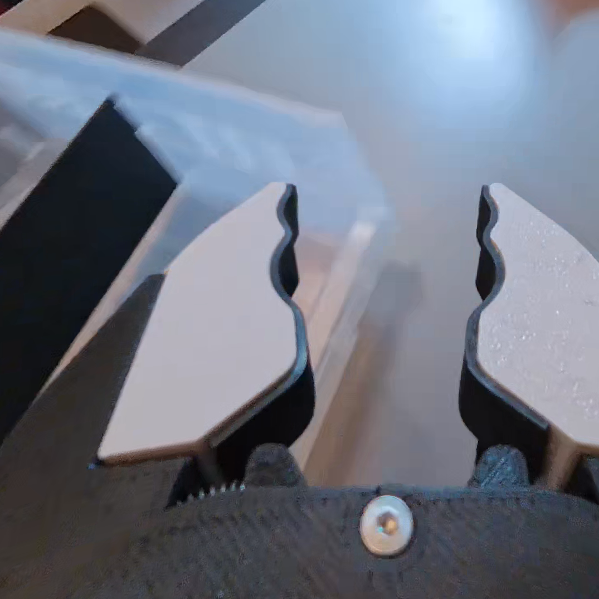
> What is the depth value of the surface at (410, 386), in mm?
It's 229 mm away.
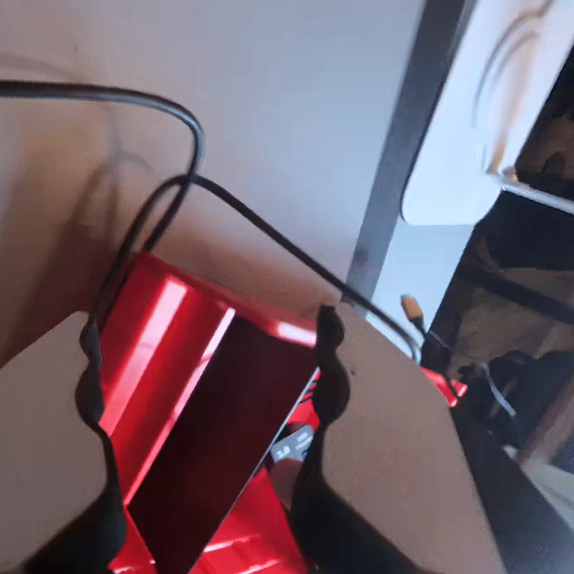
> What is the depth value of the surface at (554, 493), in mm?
It's 3658 mm away.
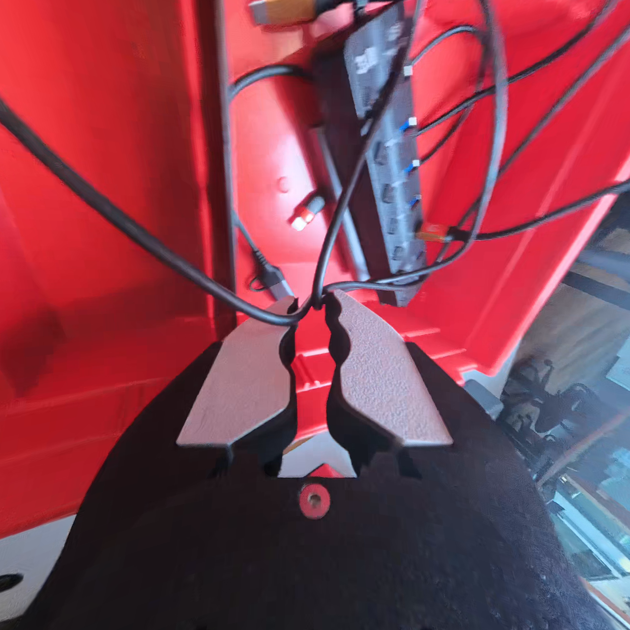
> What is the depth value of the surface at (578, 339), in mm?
It's 3003 mm away.
